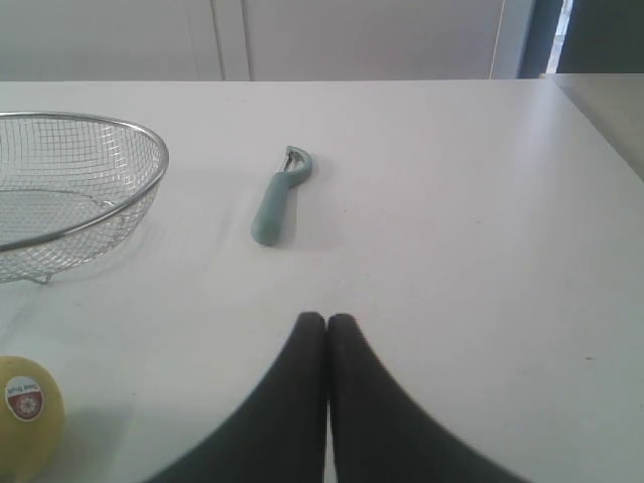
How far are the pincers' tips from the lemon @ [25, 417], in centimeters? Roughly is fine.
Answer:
roughly 19 cm
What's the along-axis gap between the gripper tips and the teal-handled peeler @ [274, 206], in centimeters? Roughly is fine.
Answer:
roughly 31 cm
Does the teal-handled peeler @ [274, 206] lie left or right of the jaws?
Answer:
left
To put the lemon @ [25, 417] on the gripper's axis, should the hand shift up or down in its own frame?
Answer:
down
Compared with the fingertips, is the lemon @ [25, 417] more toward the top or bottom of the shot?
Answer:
bottom
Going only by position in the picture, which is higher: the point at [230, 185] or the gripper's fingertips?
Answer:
the point at [230, 185]
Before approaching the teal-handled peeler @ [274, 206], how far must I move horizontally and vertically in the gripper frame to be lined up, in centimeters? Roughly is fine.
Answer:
left 4 cm and down 7 cm
